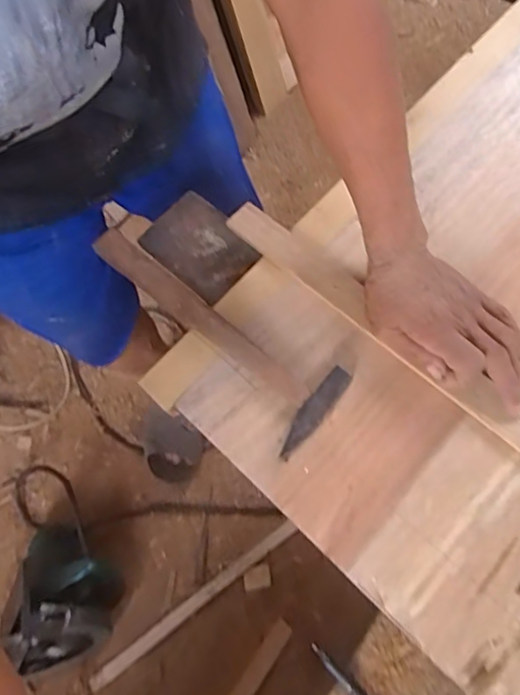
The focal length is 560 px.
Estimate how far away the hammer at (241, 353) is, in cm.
51.3
